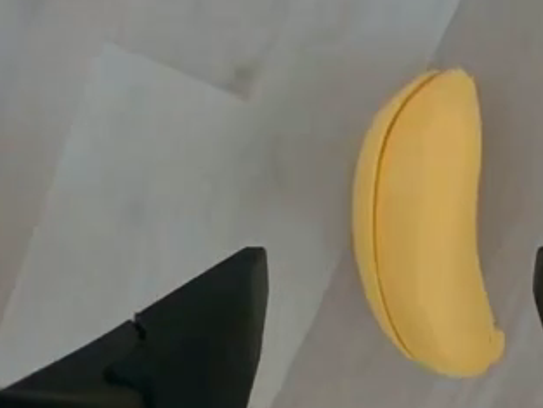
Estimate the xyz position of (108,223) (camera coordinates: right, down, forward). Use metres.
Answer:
(-0.049, 0.006, 0.180)

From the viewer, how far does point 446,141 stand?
140 mm

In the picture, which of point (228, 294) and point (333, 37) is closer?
point (228, 294)

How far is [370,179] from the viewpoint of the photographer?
0.490ft

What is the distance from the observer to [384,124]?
14.8 centimetres

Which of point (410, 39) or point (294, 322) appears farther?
point (294, 322)

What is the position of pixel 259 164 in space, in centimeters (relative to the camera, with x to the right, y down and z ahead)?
(-0.3, -1.2, 17.2)

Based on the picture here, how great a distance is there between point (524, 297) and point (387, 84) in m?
0.084

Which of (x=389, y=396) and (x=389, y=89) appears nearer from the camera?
(x=389, y=89)

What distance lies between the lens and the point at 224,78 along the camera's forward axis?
0.166 meters

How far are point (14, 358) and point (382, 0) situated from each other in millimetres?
160

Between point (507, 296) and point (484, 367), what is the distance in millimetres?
26

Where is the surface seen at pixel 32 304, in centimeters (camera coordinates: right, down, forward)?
(-7.3, 3.1, 18.9)

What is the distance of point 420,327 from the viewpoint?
152mm

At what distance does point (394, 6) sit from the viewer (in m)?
0.157

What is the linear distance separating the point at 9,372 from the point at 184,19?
125 mm

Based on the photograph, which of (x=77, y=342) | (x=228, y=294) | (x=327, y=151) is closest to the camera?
(x=228, y=294)

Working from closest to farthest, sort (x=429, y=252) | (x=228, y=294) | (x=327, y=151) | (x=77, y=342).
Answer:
1. (x=228, y=294)
2. (x=429, y=252)
3. (x=327, y=151)
4. (x=77, y=342)

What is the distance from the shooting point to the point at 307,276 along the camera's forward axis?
0.590 ft

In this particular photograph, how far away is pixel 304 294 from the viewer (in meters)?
0.181

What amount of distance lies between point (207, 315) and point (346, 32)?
0.109m

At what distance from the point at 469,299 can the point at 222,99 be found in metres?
0.091

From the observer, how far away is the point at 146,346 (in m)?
0.070
